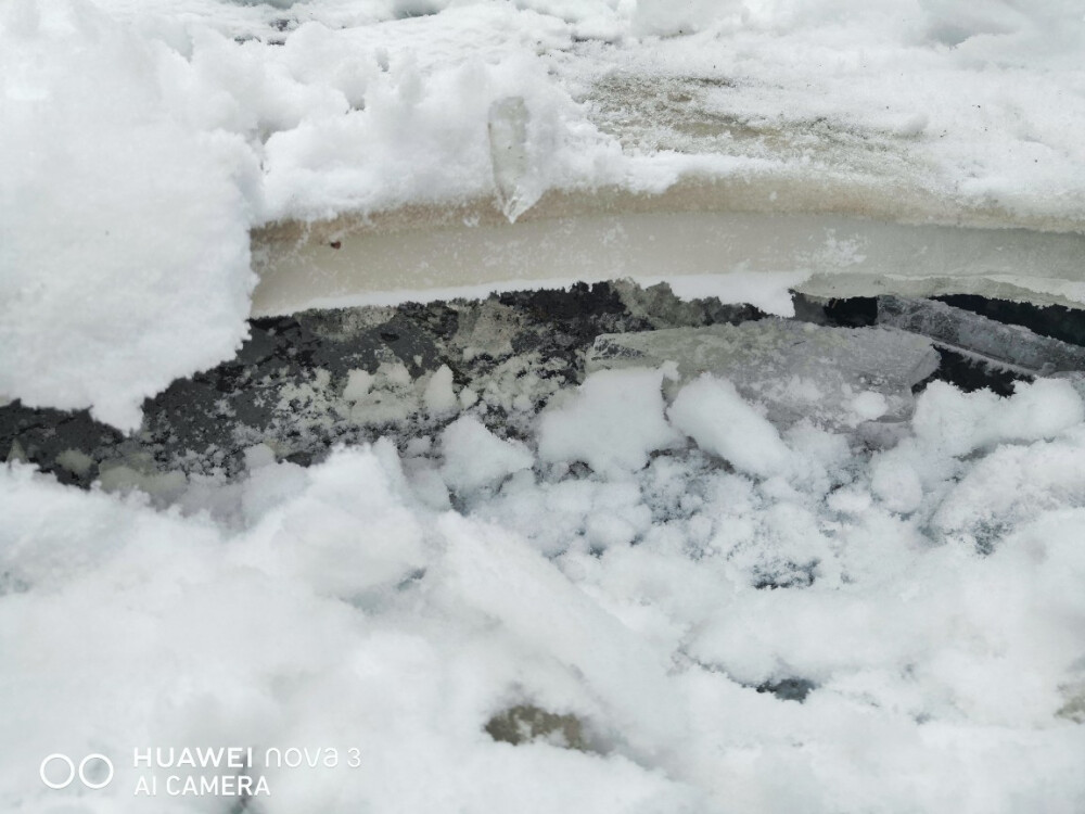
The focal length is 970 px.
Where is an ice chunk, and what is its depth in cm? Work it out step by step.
Pixel: (788, 365)
Endpoints: (592, 348), (928, 374)
Apparent span = √((928 − 592)² + (374 − 348)²) = 337 px
Actual span ≈ 30.0 cm
Distance = focal length × actual span / apparent span = 970 × 30.0 / 337 = 86.4 cm
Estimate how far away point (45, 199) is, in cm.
60.2
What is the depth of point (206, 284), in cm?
62.8
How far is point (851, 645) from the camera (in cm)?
70.5
